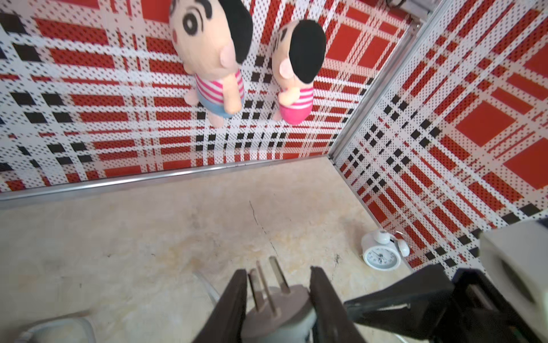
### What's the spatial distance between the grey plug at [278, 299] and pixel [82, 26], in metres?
Approximately 0.398 m.

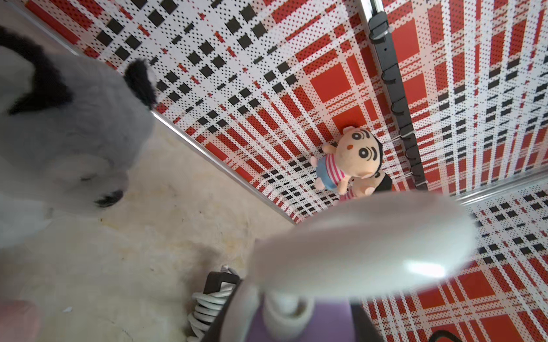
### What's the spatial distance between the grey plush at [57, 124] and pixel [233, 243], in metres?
Approximately 0.432 m.

